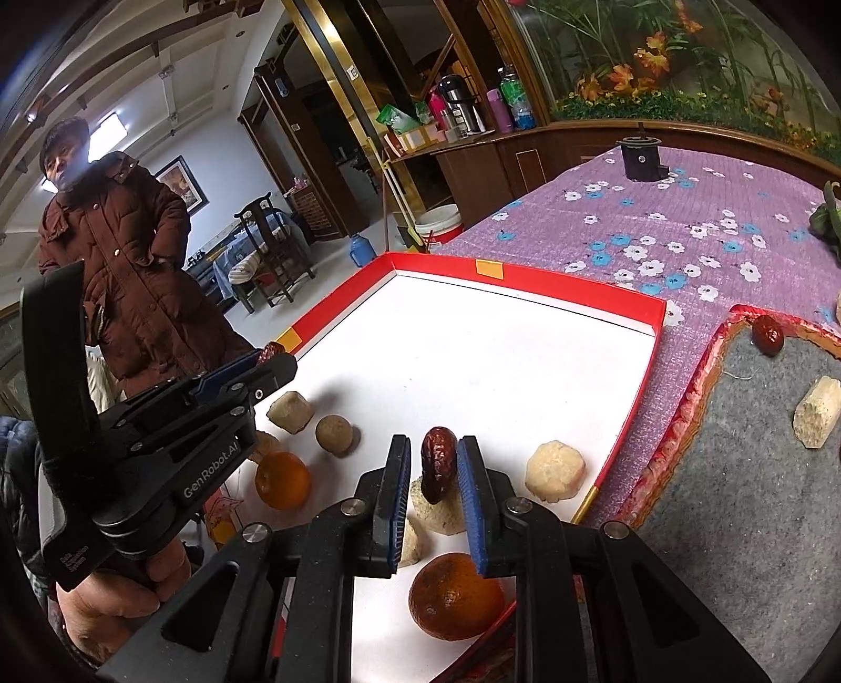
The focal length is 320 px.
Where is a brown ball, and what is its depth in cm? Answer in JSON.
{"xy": [335, 433], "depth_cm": 17.3}
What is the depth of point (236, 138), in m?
3.304
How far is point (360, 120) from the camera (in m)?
1.707
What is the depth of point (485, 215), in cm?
154.6
